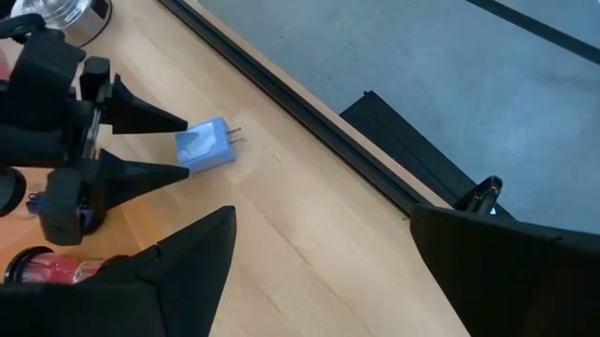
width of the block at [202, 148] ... 60 mm
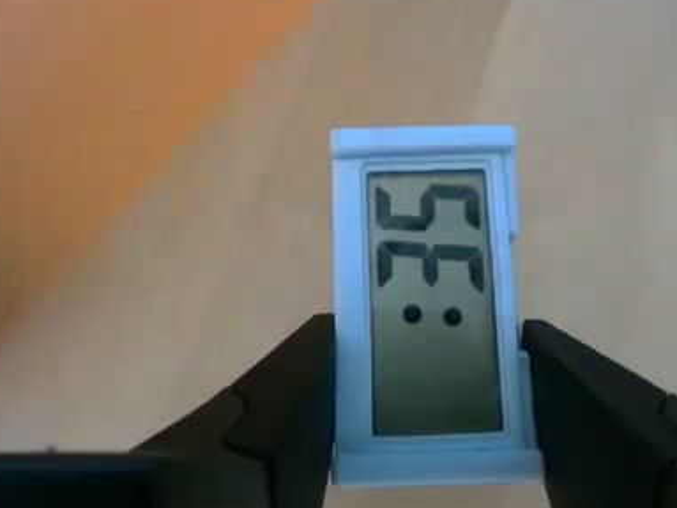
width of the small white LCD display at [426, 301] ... 32 mm
